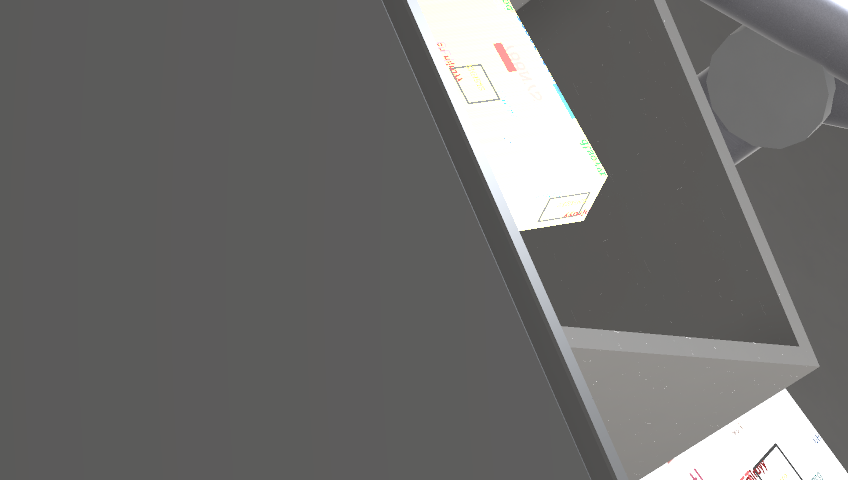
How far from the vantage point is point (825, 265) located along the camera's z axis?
3.693 meters

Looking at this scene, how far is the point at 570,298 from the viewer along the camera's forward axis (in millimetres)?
1683

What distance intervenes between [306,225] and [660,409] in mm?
541

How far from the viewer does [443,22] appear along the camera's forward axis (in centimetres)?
156.0

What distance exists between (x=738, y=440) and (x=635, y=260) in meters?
0.293

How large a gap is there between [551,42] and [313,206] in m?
0.681

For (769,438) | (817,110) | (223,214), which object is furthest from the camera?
(769,438)

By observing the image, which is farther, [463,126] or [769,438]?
[769,438]

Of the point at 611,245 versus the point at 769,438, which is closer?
the point at 611,245

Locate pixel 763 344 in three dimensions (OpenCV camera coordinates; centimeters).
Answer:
(18.2, 5.6, 154.7)

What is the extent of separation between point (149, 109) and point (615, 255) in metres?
0.606

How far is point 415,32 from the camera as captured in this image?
1.015m

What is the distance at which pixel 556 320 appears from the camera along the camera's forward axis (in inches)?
38.62

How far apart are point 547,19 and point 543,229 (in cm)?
12.5

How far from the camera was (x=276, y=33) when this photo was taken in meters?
1.057

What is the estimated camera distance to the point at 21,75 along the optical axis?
114.6 centimetres

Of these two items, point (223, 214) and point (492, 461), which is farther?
point (223, 214)

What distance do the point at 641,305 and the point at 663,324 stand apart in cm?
1.9

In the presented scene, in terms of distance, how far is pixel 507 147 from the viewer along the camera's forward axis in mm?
1515

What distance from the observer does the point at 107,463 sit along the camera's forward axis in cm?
111.2

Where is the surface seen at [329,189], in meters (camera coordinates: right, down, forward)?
(-0.034, -0.018, 1.040)

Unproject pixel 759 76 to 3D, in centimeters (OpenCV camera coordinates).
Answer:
(21.0, -10.2, 180.2)

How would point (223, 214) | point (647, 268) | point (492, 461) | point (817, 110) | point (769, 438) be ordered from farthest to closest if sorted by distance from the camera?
point (769, 438), point (817, 110), point (647, 268), point (223, 214), point (492, 461)
